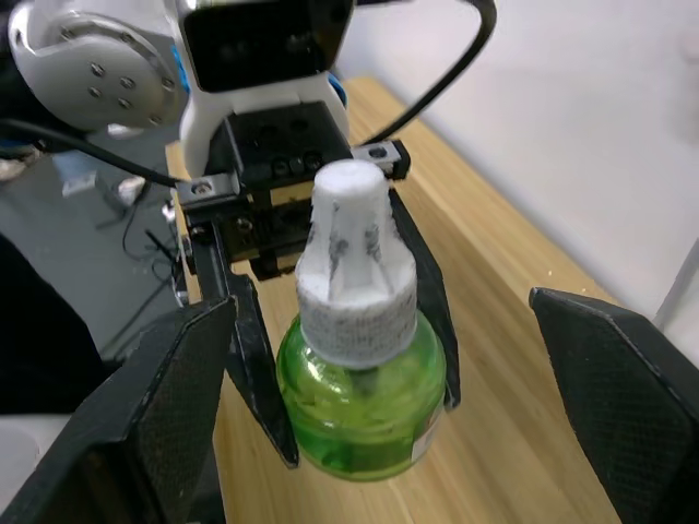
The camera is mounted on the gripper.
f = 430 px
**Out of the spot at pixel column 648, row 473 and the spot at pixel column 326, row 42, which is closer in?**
The spot at pixel column 648, row 473, it seems.

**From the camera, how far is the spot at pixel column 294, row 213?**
It's roughly 14.7 centimetres from the lens.

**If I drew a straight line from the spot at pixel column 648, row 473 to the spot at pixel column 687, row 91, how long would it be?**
Best guess: 27.2 centimetres.

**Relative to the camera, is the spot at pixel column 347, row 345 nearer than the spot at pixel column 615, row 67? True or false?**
true

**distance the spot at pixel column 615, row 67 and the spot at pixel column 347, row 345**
Straight line: 30.2 centimetres.

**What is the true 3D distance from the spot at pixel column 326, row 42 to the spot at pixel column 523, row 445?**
Approximately 24.2 centimetres.

